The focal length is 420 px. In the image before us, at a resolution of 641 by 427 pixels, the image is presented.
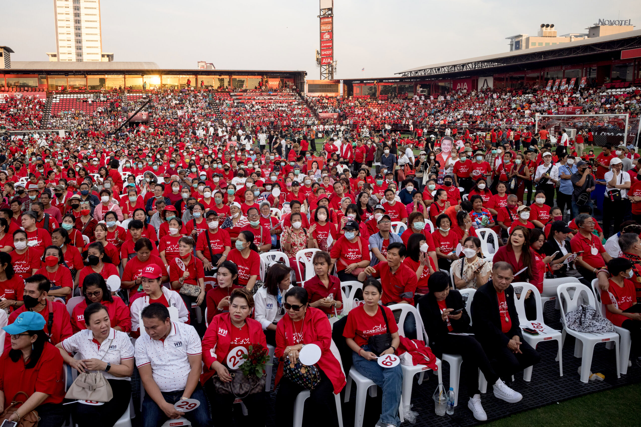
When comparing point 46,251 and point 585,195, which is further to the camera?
point 585,195

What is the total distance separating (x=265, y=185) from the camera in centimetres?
999

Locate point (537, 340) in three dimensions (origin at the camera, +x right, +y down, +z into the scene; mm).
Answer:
(2244, 1317, 4379)

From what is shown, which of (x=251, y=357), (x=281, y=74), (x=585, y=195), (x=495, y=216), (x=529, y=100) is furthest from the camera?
(x=281, y=74)

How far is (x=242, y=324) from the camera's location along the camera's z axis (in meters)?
3.79

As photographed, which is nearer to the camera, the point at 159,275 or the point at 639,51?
the point at 159,275

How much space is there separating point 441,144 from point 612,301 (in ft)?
26.7

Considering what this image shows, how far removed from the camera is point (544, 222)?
7.29 metres

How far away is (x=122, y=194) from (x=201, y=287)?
4803mm

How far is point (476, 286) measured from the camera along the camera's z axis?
16.7 ft

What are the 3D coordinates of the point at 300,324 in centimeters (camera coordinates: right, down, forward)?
(-18, 102, 386)

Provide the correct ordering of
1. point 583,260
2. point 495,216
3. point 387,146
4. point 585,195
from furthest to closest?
point 387,146, point 585,195, point 495,216, point 583,260

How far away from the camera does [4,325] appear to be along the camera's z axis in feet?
13.1

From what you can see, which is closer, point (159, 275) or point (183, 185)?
point (159, 275)

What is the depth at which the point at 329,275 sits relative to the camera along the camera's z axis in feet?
15.6

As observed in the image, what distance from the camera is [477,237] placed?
5.59m

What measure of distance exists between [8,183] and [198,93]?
4110 cm

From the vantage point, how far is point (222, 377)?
348cm

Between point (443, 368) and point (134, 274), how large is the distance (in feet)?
12.3

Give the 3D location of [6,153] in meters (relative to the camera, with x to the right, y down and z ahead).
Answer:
(-14.98, -2.88, 20.17)

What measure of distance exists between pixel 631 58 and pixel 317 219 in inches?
1227

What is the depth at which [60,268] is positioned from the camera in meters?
4.92

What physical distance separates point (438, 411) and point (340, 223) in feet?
11.7
